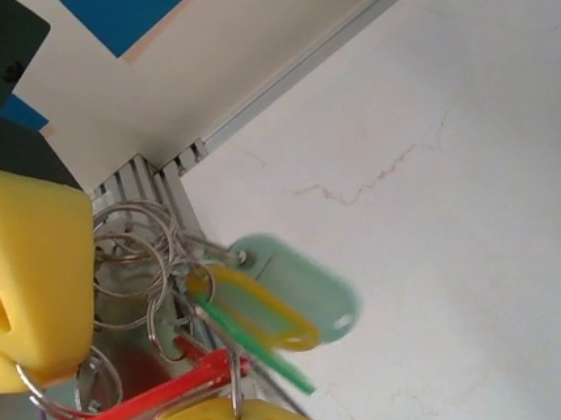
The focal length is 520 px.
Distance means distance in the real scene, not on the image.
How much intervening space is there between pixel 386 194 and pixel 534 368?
0.199m

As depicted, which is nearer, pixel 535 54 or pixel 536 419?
pixel 536 419

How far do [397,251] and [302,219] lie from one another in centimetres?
11.2

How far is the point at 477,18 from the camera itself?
1.829 ft

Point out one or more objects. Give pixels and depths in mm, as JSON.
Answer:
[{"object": "yellow key", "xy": [257, 306], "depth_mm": 503}]

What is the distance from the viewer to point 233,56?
0.708 metres

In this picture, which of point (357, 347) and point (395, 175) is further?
point (395, 175)

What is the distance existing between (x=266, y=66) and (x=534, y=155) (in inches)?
15.91

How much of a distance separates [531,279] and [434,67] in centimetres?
25.3

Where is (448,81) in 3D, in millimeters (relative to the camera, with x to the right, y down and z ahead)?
(166, -126, 533)

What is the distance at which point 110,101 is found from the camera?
0.670 metres

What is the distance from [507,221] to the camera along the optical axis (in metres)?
0.429

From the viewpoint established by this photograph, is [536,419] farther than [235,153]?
No

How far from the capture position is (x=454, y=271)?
16.84 inches

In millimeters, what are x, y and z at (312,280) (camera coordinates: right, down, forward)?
(30, 67, 488)

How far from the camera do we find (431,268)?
43.8 cm

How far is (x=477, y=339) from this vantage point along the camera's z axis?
0.391 meters

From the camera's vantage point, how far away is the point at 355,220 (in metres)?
0.500
